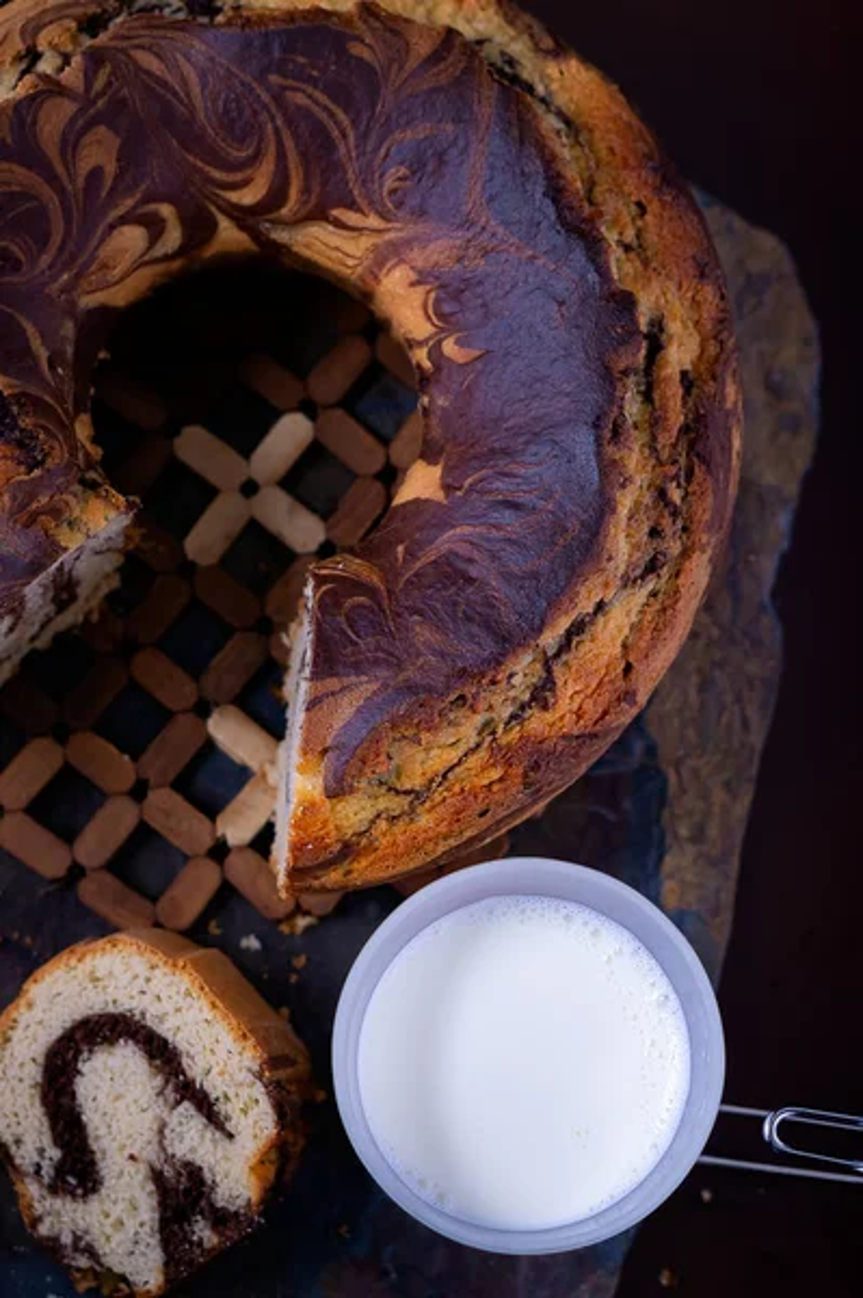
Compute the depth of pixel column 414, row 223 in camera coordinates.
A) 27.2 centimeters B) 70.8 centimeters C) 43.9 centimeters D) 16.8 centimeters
C
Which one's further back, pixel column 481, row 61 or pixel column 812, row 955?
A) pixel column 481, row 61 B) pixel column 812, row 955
B
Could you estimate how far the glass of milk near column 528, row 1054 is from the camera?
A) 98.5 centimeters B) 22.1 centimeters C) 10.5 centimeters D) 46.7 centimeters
D
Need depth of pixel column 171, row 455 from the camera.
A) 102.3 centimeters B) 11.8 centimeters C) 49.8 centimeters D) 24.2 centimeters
C
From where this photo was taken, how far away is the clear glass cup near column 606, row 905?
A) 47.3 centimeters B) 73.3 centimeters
A
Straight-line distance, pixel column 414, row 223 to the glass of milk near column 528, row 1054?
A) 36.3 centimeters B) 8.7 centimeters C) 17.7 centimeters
C
